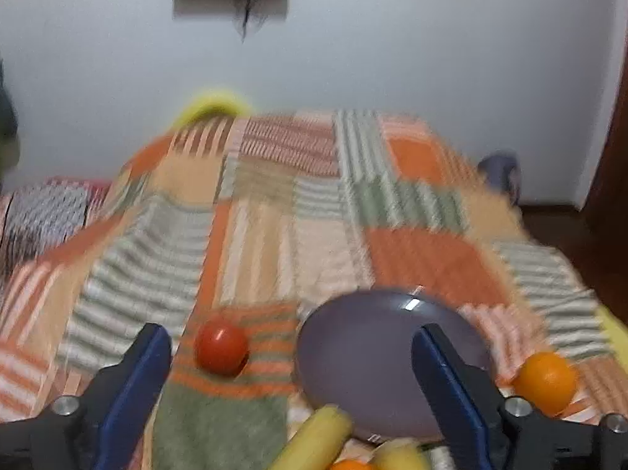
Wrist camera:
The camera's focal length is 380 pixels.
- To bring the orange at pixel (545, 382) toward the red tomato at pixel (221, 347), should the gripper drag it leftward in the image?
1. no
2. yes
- 2
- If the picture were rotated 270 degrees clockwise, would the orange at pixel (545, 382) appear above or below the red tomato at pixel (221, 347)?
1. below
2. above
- 2
